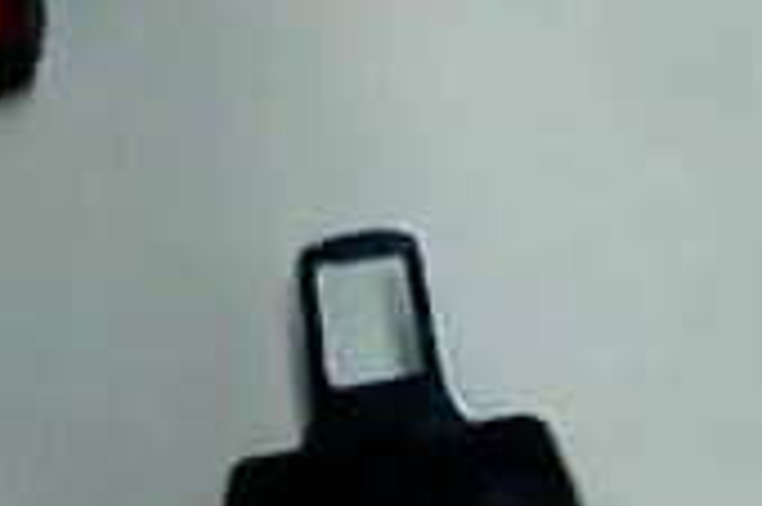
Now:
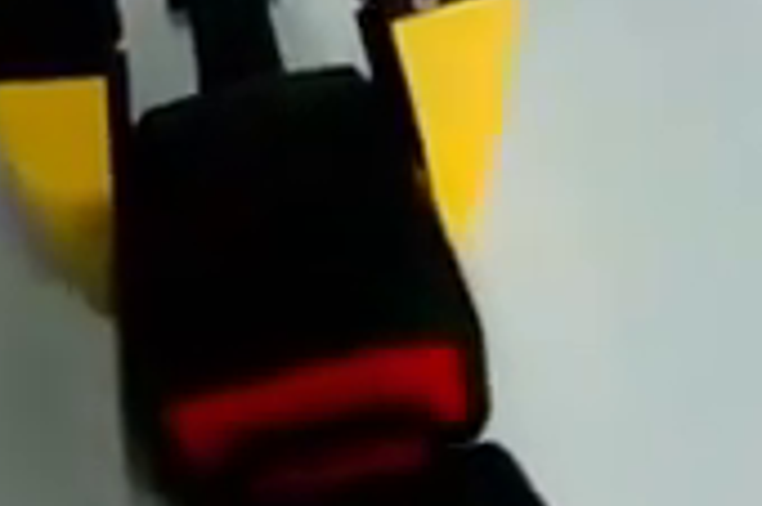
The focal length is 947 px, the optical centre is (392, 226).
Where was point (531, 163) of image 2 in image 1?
out of view
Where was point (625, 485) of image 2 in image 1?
out of view
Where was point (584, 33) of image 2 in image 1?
out of view
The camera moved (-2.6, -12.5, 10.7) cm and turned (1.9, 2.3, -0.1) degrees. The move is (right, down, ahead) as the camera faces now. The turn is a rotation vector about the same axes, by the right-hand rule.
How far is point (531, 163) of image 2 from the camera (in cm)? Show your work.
Match in image 1: out of view, so can't triangulate
Depth ≈ 19.0 cm
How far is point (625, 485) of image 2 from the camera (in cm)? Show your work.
Match in image 1: out of view, so can't triangulate
Depth ≈ 14.5 cm
